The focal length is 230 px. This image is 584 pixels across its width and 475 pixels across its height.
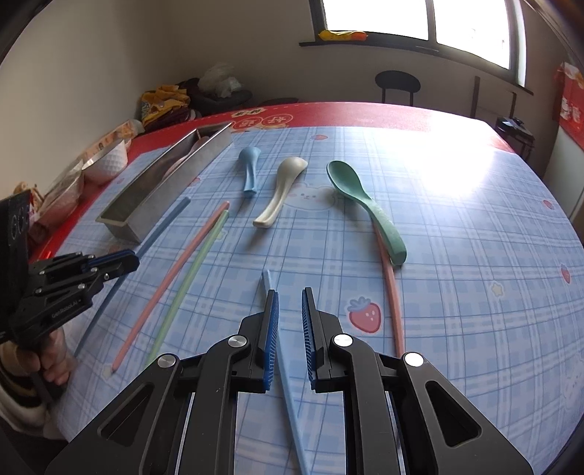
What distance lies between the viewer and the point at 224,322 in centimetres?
16.5

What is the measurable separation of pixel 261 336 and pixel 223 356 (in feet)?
0.06

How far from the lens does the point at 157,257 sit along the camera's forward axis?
22.4 centimetres

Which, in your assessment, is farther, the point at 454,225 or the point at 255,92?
the point at 255,92

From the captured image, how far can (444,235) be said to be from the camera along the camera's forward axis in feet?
0.63

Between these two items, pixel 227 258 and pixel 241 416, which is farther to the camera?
pixel 227 258

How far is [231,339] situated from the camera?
78mm

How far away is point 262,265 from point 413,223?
0.509 ft

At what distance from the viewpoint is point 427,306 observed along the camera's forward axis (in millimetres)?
149

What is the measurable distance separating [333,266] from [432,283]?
0.289 ft

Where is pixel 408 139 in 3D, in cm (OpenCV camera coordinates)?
(20.7, -17.5, 34.1)

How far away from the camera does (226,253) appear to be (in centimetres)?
21.5

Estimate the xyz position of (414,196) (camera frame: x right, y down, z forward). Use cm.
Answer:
(14.3, -4.9, 23.6)

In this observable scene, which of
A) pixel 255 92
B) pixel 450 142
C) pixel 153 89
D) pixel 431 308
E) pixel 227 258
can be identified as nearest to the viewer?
pixel 431 308

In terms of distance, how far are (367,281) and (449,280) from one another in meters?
0.08

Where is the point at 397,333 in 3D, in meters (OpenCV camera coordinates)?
(0.074, 0.067, 0.137)

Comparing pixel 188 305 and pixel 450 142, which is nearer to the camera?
pixel 188 305

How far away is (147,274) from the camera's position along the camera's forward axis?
0.21m

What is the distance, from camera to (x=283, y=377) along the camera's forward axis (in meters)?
0.13

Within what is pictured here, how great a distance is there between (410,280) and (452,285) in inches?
1.63

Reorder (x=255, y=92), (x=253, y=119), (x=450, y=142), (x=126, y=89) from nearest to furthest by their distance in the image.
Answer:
(x=450, y=142) < (x=253, y=119) < (x=126, y=89) < (x=255, y=92)

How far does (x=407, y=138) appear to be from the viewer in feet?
1.13

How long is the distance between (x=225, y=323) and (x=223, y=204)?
14.6cm
